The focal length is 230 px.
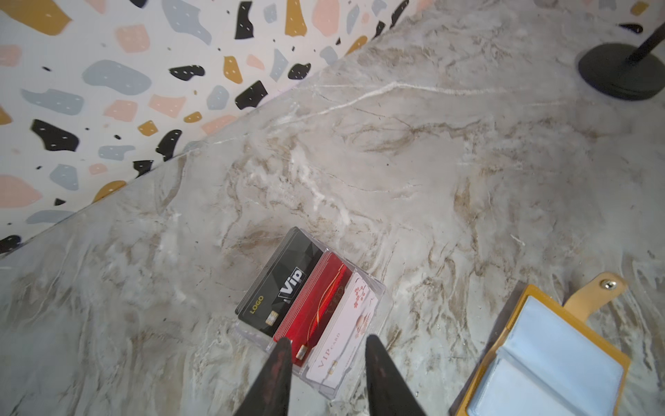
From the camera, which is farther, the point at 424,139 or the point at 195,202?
the point at 424,139

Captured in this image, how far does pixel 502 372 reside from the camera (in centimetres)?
22.2

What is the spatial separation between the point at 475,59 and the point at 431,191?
0.909 feet

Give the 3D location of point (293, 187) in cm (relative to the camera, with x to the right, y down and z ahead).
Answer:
(-4.8, -4.0, 32.6)

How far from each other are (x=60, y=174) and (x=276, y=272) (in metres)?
0.323

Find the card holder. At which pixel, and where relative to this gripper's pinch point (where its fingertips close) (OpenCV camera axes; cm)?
[562,357], offset (22.9, 7.4, 13.4)

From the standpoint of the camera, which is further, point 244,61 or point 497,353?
point 244,61

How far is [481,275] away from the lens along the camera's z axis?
268mm

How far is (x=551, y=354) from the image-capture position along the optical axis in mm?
229

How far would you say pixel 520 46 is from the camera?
0.422 metres

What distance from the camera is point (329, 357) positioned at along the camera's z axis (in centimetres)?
20.8

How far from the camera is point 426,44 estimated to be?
0.437m

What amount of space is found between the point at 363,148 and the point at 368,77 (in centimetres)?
14.5

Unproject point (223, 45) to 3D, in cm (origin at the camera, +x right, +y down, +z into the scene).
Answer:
(-14.4, -22.3, 32.3)

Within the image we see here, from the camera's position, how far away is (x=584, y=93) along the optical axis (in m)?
0.373

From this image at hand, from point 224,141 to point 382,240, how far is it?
0.275 m

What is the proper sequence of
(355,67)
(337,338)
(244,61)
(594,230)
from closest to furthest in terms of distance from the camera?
(337,338) → (594,230) → (244,61) → (355,67)

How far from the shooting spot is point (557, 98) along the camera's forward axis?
0.370m
